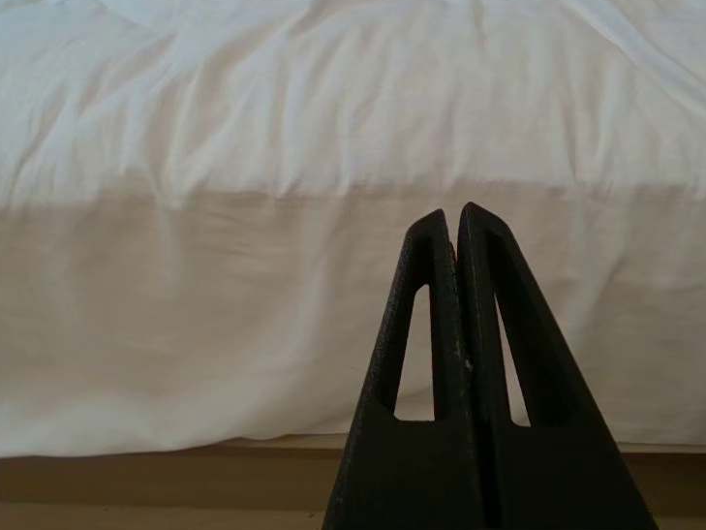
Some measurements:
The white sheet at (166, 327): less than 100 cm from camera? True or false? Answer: True
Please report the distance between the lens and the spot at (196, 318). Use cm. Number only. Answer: 41.6
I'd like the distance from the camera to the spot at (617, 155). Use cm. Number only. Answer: 34.3
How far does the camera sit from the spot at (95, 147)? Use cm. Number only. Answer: 37.5
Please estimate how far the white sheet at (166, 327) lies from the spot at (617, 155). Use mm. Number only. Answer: 299
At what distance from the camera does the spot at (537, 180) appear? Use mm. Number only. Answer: 345
